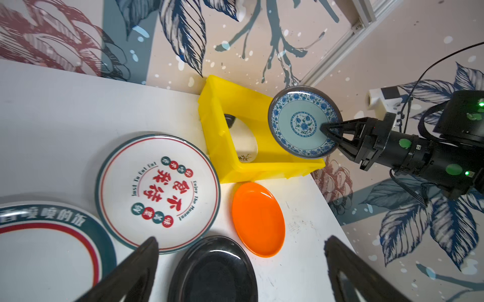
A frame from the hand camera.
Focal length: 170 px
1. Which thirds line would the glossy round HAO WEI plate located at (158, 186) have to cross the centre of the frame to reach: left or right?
Right.
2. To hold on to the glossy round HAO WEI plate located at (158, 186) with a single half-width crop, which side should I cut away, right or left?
Right.
